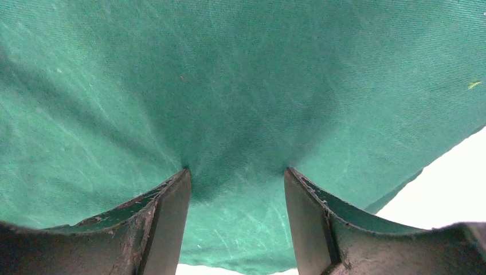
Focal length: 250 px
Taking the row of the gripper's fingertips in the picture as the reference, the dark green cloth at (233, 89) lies above it.
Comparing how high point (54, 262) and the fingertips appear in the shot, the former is lower.
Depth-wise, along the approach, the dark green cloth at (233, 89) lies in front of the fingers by 1.1 centimetres.
